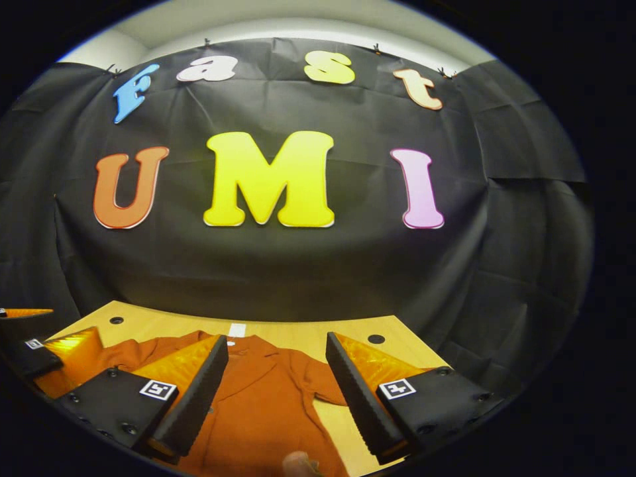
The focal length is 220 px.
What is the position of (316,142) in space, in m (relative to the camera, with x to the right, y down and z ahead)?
(0.006, -0.306, 0.550)

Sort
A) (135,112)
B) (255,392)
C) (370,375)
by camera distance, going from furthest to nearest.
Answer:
(135,112) → (255,392) → (370,375)

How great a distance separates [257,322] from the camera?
61.0 centimetres

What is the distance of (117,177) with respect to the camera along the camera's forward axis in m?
0.42

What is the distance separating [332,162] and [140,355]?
75.5 cm

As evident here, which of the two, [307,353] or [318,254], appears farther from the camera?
[318,254]

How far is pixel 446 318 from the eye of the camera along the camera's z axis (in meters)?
0.71

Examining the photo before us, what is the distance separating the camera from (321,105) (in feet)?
1.81

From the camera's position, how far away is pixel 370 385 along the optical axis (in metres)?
0.07

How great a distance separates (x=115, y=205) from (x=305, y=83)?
774mm

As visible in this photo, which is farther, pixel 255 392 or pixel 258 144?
pixel 258 144

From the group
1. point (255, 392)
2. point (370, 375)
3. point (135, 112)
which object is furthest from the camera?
point (135, 112)

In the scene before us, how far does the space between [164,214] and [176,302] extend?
1.092ft

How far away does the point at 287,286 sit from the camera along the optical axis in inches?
23.27

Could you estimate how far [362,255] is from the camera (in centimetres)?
60.8

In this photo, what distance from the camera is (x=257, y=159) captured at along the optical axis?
1.690ft

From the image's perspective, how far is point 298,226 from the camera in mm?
555

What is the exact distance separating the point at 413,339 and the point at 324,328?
0.954 ft

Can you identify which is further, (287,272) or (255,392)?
(287,272)

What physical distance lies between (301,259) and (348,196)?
0.24 metres

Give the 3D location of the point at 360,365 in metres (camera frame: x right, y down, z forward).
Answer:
(0.026, 0.075, 0.093)

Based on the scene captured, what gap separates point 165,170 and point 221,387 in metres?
0.63

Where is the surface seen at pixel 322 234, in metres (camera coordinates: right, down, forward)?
(0.012, -0.011, 0.571)
